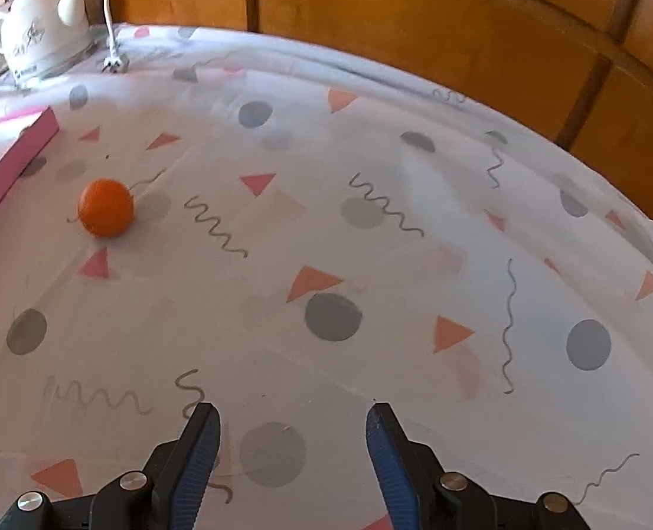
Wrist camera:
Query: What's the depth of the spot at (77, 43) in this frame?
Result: 398 millimetres or so.
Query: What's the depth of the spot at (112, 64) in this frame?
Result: 355 millimetres or so.
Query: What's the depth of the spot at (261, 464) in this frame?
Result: 147 millimetres or so.
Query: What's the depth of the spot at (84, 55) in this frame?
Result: 423 millimetres or so.
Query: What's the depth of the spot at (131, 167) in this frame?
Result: 259 millimetres or so.
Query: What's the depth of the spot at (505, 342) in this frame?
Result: 201 millimetres or so.
